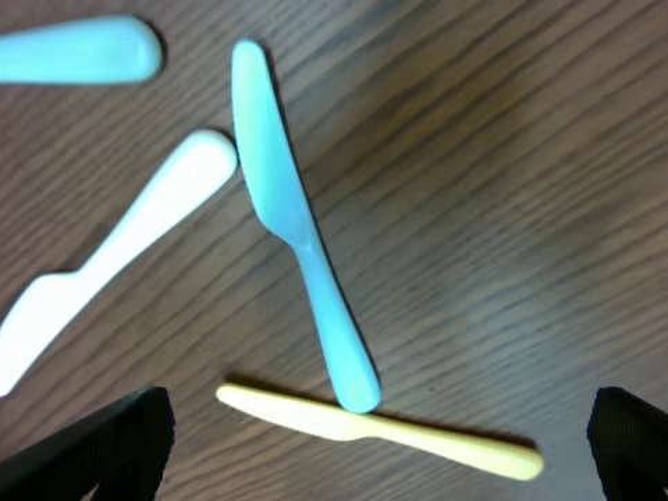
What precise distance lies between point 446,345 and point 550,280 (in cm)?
5.7

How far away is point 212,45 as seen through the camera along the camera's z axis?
17.1 centimetres

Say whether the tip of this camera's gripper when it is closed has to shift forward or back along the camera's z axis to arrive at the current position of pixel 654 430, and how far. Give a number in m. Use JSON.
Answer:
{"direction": "back", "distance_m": 0.026}

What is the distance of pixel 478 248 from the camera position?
19.3 centimetres

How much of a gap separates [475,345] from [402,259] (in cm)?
5.8

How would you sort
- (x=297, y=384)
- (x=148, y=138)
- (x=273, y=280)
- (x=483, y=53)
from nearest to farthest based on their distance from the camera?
(x=483, y=53) < (x=148, y=138) < (x=273, y=280) < (x=297, y=384)

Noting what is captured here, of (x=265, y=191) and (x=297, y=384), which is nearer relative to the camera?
(x=265, y=191)

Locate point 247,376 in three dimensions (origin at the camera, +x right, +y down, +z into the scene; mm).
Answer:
(-43, 63, 230)

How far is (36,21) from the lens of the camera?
17.3cm

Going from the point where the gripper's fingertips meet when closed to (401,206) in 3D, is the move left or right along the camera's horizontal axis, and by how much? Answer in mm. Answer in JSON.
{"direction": "right", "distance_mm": 21}

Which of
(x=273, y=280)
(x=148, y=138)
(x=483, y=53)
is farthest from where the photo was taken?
(x=273, y=280)

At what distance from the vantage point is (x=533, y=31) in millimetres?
159

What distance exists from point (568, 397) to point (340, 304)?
12.8cm

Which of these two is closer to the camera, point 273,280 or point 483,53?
point 483,53

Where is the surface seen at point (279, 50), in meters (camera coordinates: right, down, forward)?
(-0.020, -0.074, 0.169)

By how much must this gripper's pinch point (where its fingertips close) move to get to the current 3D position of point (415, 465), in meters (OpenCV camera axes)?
(0.037, 0.084, 0.151)

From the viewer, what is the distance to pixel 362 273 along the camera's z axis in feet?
0.664

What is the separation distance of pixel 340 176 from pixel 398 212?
0.095 feet

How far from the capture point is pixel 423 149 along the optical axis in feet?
0.586

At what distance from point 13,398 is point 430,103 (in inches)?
9.98

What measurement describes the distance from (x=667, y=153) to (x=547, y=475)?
18.1 centimetres

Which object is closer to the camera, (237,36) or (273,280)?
(237,36)

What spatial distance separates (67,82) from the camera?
181 mm

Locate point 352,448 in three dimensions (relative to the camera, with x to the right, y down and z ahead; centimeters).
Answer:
(1.1, 10.7, 24.4)

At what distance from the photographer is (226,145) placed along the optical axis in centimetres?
18.3

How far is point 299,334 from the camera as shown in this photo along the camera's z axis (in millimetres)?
218

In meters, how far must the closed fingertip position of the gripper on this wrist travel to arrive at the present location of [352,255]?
0.110
